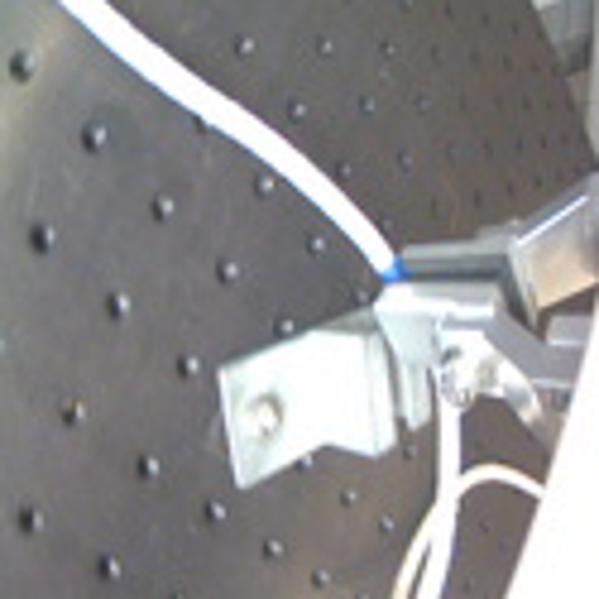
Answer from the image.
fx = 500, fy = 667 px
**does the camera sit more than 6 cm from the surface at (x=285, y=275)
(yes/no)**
Yes

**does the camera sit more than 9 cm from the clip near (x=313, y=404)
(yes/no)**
Yes

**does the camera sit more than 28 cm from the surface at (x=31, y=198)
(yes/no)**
No

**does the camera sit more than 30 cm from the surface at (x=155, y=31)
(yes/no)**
No

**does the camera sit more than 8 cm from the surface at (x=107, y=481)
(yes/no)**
Yes

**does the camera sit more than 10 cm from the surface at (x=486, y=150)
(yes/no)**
Yes

